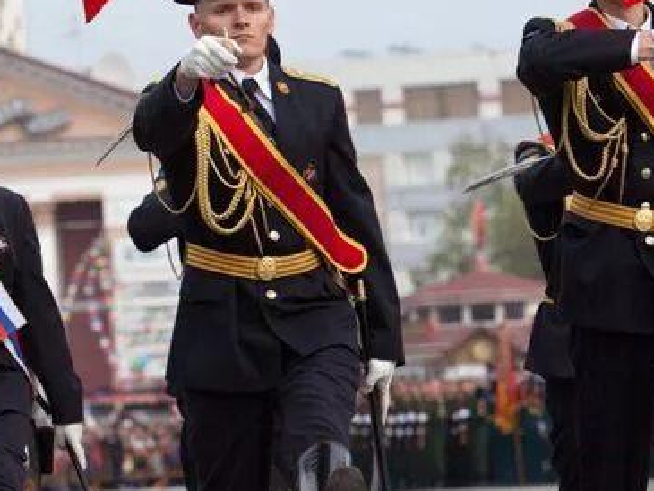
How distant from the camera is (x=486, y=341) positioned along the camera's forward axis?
68796 millimetres

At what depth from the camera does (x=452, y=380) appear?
4995cm

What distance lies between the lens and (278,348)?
9.84 meters

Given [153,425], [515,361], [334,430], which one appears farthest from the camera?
[153,425]

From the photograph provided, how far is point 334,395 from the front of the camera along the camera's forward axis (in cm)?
979

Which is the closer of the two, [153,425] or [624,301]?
[624,301]

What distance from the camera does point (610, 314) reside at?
10.0 m

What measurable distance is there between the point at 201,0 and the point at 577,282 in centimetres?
130

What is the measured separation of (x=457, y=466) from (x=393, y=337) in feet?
109

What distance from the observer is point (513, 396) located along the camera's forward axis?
4190cm

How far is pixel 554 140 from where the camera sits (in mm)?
10762

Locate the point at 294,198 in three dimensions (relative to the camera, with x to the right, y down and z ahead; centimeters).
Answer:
(-9, -13, 998)

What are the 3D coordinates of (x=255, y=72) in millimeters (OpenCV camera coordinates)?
(-200, -483, 10176)

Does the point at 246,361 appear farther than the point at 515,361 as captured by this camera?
No

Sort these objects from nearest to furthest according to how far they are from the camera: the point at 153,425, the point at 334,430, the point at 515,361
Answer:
the point at 334,430 < the point at 515,361 < the point at 153,425

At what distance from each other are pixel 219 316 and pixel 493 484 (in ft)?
108

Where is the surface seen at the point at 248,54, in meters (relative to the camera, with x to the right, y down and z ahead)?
(-0.22, -0.53, 10.11)

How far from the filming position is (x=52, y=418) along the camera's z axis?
1238cm

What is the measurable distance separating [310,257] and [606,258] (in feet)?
2.71

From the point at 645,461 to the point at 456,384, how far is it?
35985 millimetres

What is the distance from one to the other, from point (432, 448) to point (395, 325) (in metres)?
33.4

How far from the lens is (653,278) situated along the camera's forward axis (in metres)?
10.00
